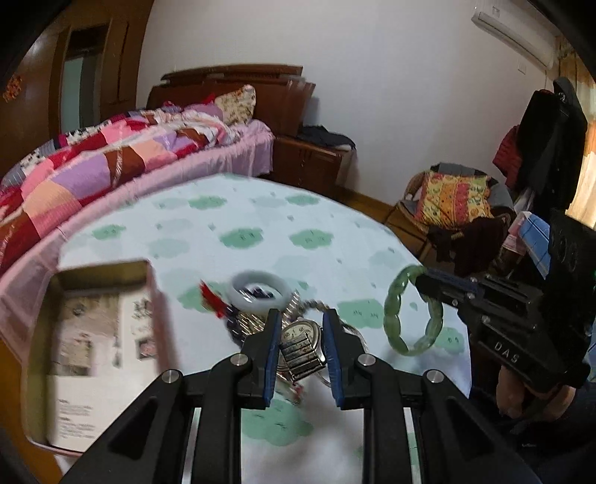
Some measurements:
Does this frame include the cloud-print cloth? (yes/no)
Yes
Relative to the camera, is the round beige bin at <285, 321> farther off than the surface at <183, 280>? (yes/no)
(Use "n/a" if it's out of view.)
n/a
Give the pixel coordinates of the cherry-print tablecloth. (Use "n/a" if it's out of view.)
n/a
